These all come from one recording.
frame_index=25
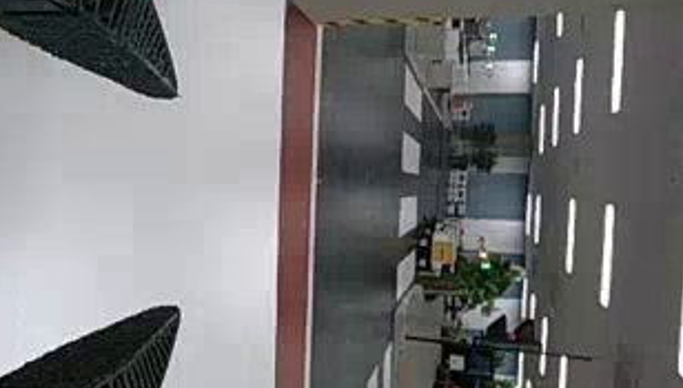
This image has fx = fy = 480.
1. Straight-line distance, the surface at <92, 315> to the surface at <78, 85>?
~0.5 feet
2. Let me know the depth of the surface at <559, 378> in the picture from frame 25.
~26.4 feet
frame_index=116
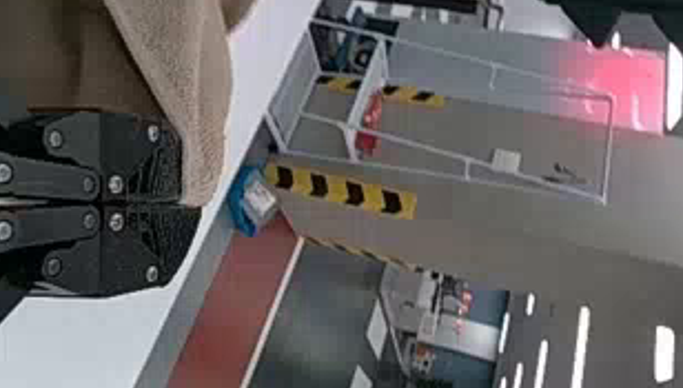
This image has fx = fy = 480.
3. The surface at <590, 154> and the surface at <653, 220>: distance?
~1.3 feet
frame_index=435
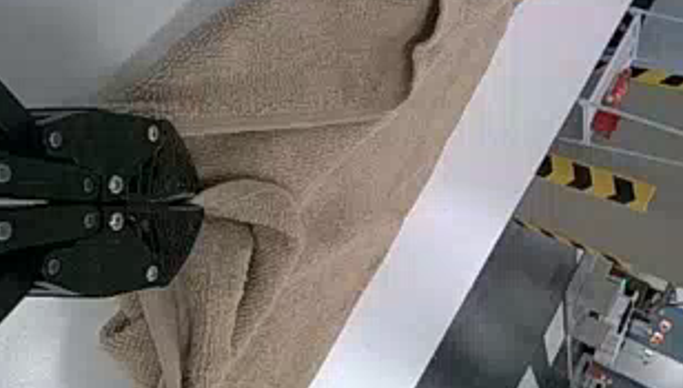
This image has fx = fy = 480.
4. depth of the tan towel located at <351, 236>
~1.1 feet
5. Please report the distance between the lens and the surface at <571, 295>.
~21.0 feet
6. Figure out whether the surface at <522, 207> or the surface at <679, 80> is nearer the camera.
the surface at <679, 80>
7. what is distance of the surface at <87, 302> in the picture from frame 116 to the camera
~1.4 feet
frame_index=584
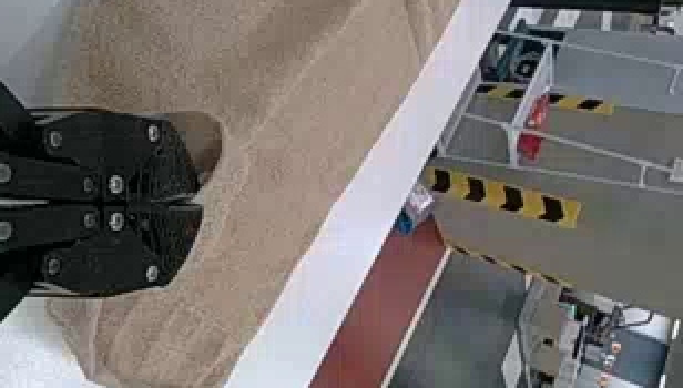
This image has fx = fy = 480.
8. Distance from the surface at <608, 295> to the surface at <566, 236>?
~1.9 feet
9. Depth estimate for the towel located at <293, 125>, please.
~1.3 feet
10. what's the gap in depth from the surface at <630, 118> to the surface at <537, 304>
~14.1 feet
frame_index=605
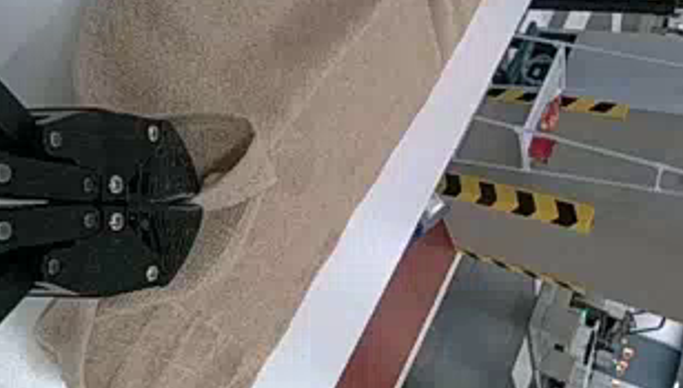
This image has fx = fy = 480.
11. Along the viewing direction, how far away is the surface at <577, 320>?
~21.2 feet
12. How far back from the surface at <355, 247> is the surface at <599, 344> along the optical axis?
~30.4 feet
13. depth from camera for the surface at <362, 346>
~7.9 feet
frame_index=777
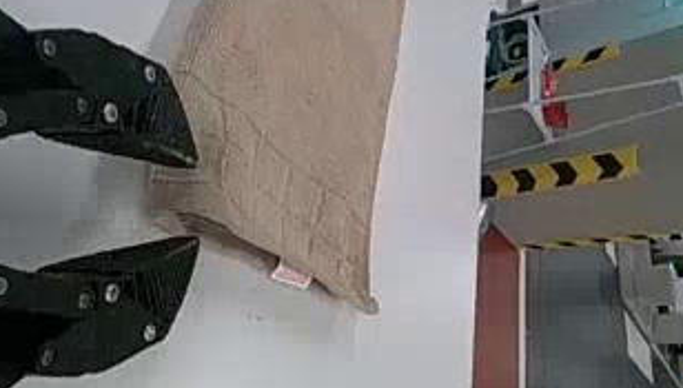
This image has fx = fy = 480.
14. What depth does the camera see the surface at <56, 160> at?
~0.7 feet
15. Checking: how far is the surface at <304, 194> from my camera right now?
~1.0 feet
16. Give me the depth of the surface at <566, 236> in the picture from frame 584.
~7.5 feet
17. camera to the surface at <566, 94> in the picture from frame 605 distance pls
~8.2 feet
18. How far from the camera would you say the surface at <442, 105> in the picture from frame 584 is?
~2.0 feet
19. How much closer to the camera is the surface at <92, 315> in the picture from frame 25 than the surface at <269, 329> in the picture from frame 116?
9.1 feet
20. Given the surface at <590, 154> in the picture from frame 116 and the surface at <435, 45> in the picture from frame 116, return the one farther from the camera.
the surface at <435, 45> in the picture from frame 116
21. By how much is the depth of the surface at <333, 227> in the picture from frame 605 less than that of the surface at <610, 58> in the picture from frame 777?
6.2 feet
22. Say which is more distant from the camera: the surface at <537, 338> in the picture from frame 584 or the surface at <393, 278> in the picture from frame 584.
the surface at <537, 338> in the picture from frame 584
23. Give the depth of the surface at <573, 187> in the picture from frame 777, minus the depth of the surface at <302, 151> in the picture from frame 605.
6.2 feet
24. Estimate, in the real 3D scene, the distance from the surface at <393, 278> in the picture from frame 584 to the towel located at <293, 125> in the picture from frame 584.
~7.8 feet
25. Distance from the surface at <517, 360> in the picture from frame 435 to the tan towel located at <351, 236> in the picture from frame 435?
~18.7 feet
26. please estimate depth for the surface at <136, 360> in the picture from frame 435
~0.8 feet
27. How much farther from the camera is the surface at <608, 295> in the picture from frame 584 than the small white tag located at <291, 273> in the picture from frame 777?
7.4 feet
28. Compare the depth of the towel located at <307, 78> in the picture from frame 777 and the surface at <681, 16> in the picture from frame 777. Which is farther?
the surface at <681, 16> in the picture from frame 777
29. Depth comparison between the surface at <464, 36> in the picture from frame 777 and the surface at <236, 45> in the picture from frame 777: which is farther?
the surface at <464, 36> in the picture from frame 777
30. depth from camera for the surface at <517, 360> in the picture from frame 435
~17.5 feet
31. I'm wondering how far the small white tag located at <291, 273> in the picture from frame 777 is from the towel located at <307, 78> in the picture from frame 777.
~0.4 feet
